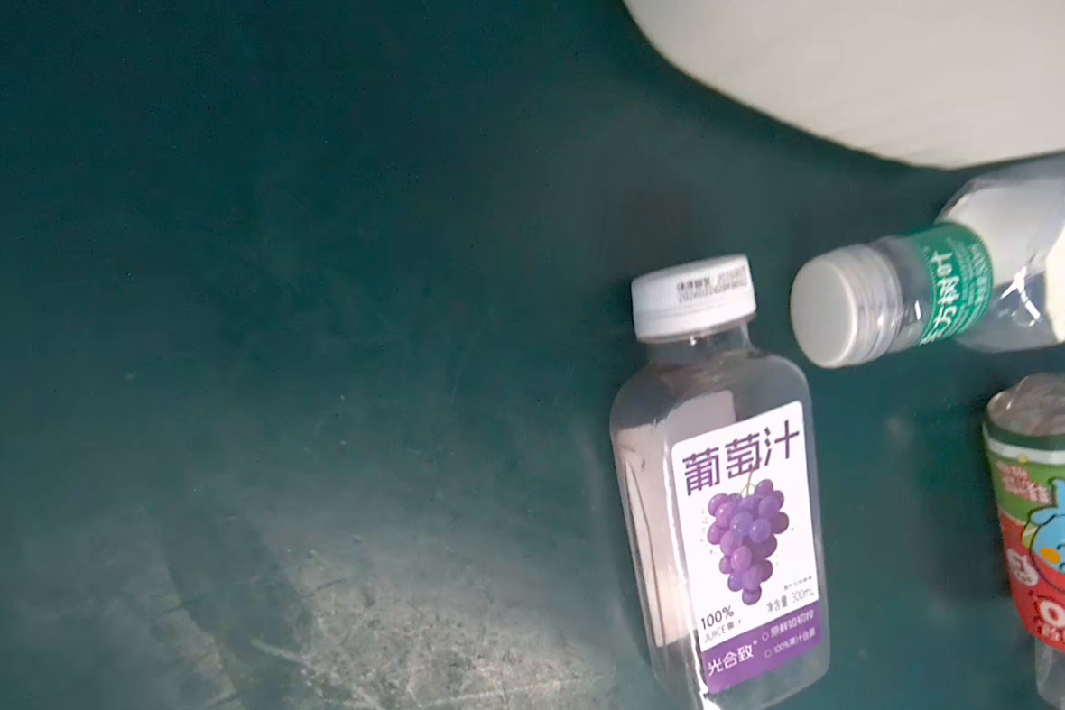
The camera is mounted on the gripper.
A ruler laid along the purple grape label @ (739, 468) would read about 3.6in.
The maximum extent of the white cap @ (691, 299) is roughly 1.5in.
